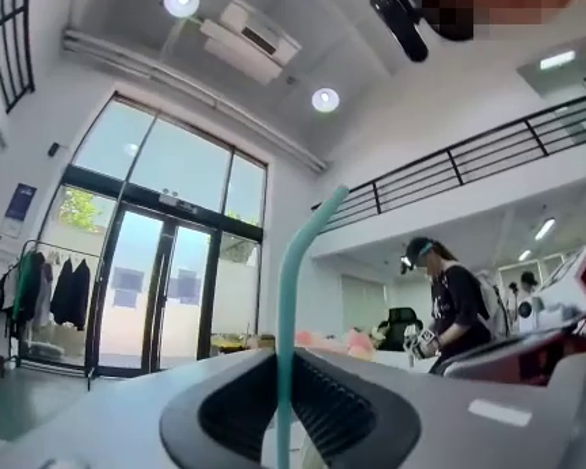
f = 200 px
(1) How far is the spot at (167, 222) from where the picture was taken? No need to be exact. Write numbers in words.
Solution: nine feet
(2) Which of the spot at (408, 285) and the spot at (267, 137) is at the greater distance from the camera?
Solution: the spot at (408, 285)
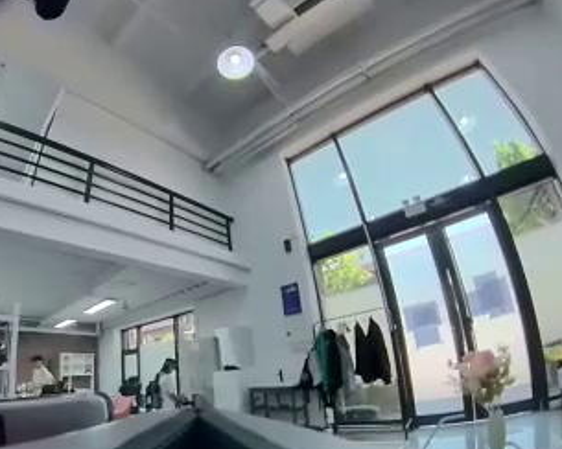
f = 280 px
(3) How far is the spot at (8, 107) from where the picture was taken? No need to be exact. Write numbers in words.
Solution: eleven feet
(4) Which of the spot at (152, 201) and the spot at (129, 225) is at the greater distance from the camera?
Solution: the spot at (152, 201)
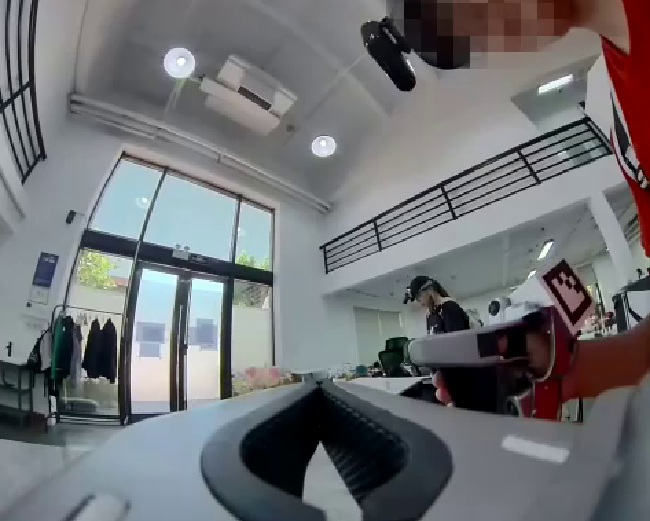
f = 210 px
(5) How far is the spot at (209, 270) from where the picture was taken? No need to be exact. Write numbers in words.
Solution: eleven feet
(6) Which of the spot at (483, 257) and the spot at (276, 158) is at the greater distance from the camera?
Solution: the spot at (276, 158)
